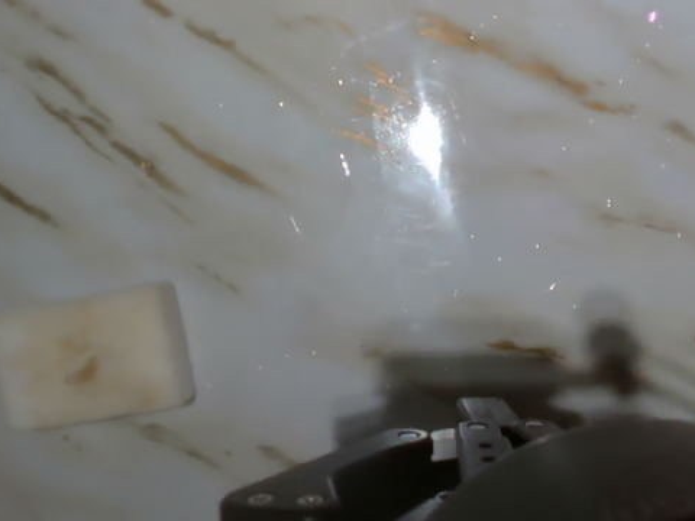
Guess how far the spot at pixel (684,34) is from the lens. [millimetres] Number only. 361
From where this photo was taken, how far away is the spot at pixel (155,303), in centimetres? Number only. 36.2
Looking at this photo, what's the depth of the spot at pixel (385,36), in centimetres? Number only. 37.4
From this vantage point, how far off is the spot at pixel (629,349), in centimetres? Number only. 36.9
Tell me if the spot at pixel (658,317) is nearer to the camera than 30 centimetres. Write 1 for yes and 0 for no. 0
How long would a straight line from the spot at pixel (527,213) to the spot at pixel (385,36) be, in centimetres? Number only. 12.9
